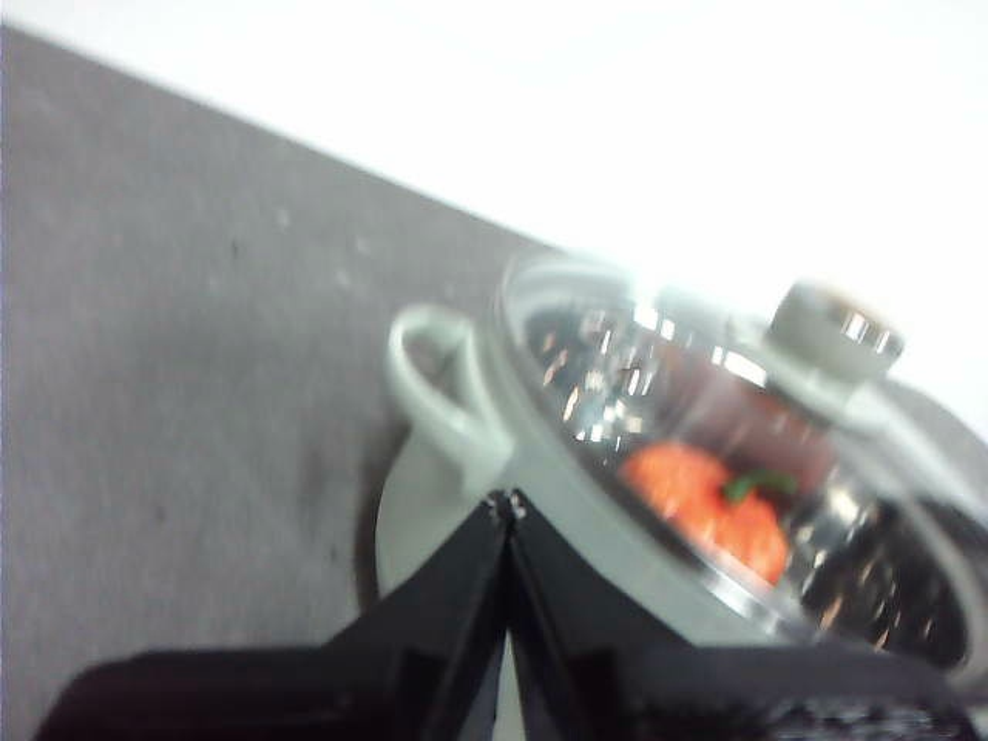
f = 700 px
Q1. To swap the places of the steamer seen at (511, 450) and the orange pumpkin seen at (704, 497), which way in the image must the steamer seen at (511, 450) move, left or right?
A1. right

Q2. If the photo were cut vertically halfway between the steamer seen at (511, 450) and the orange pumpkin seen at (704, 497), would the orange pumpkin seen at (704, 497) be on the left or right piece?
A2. right

